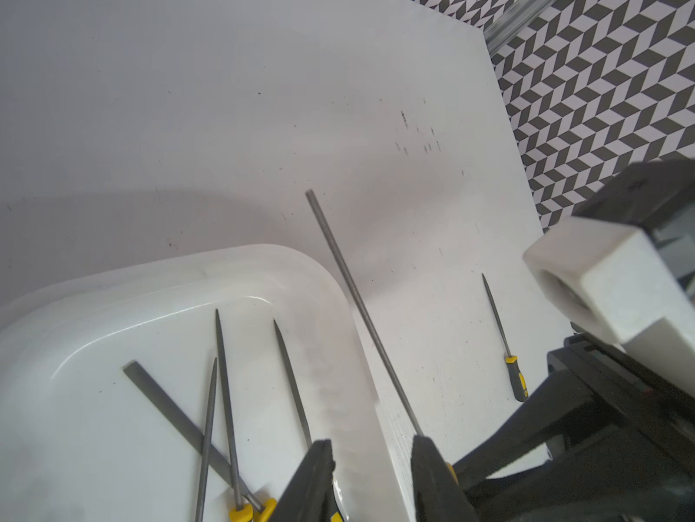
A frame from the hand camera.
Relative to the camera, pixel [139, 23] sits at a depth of 22.5 centimetres.
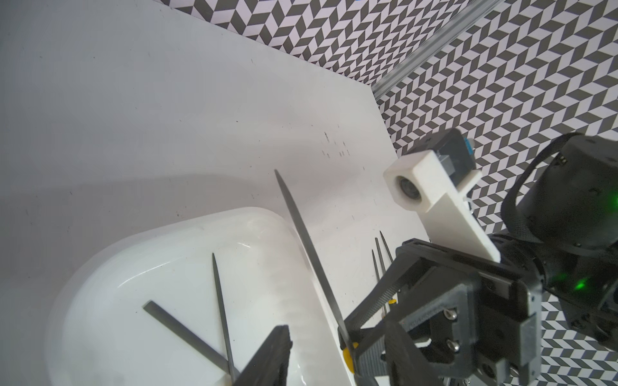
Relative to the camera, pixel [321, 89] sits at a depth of 50.2 centimetres.
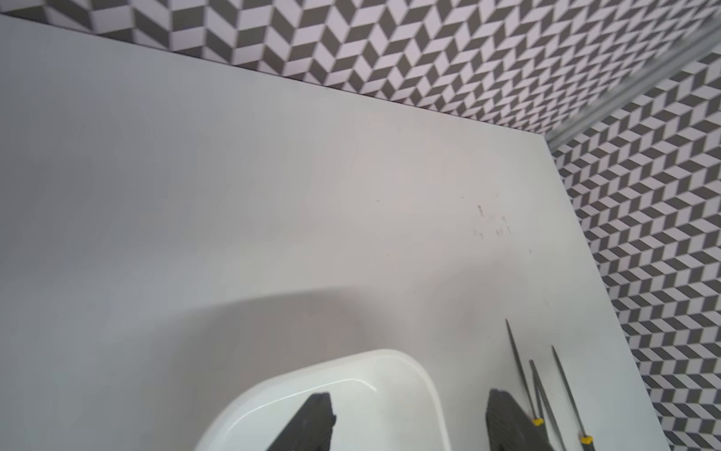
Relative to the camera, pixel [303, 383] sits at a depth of 24.9 centimetres.
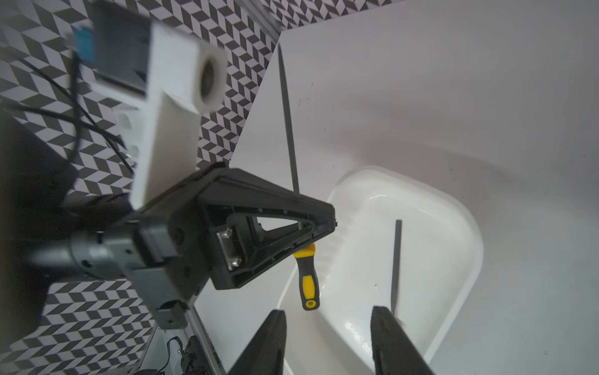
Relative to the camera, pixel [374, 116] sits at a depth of 32.5 centimetres.
